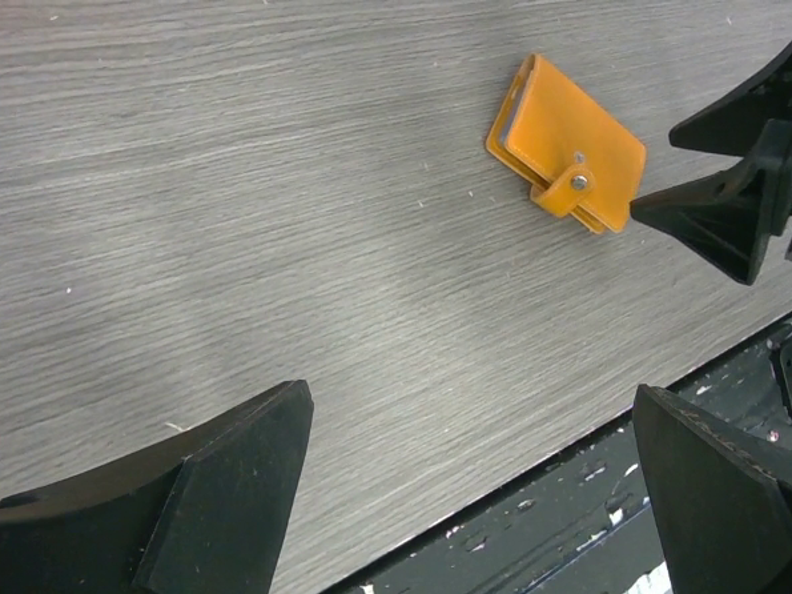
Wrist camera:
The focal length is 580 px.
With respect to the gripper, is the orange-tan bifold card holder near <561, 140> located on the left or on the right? right
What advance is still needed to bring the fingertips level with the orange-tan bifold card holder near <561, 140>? 9.1in
